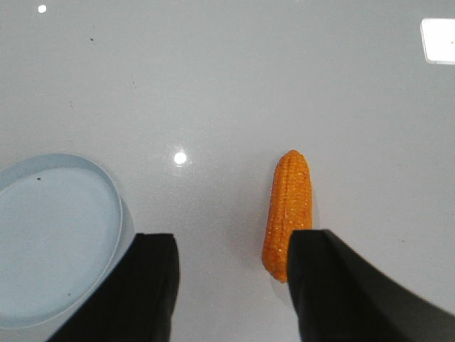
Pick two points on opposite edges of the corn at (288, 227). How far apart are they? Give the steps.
True size ≈ 13.2 cm
Opposite edges: (280, 281), (300, 153)
Apparent size = √((300 - 280)² + (281 - 153)²) = 130 px
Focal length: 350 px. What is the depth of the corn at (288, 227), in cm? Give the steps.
Depth = focal length · true size / apparent size = 350 · 13.2 / 130 = 35.5 cm
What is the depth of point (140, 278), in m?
0.088
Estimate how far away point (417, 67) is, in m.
0.452
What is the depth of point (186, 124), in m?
0.437
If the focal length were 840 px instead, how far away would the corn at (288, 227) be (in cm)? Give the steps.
Depth = focal length · true size / apparent size = 840 · 13.2 / 130 = 85.3 cm
